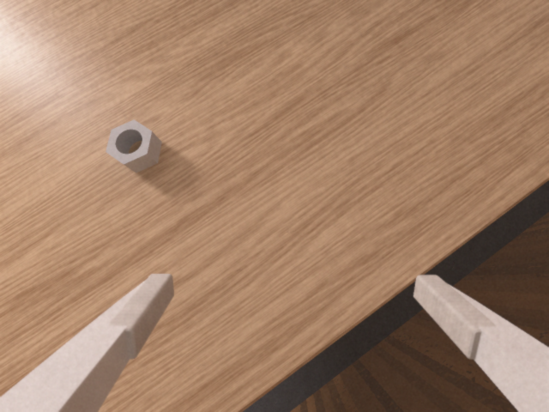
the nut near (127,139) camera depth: 21.5 centimetres
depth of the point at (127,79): 24.0 centimetres
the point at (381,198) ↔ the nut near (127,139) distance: 19.9 centimetres
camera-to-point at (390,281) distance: 18.4 centimetres
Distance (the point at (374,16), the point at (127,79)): 22.5 centimetres
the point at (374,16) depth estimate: 24.3 centimetres
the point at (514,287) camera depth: 75.3 centimetres
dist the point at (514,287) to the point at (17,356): 101.5 centimetres
